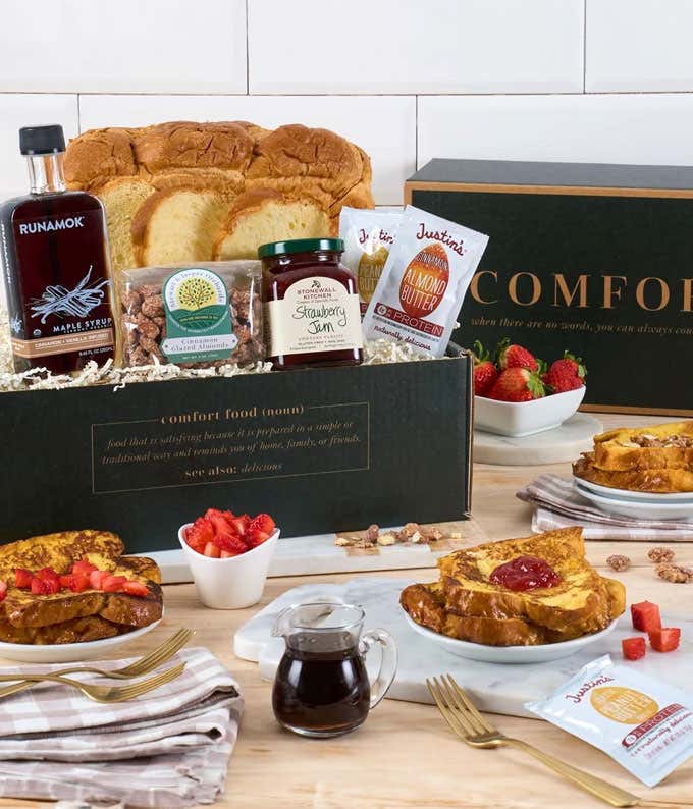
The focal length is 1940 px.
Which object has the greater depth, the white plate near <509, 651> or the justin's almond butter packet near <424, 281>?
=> The justin's almond butter packet sits farther back.
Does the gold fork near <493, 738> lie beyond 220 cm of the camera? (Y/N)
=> N
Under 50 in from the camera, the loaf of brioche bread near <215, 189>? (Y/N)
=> N
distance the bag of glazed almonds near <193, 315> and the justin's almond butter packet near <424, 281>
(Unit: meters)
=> About 0.216 m apart.
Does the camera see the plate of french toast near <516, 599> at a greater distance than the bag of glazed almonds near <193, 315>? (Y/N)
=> N
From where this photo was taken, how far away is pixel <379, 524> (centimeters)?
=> Close to 159.7 cm.
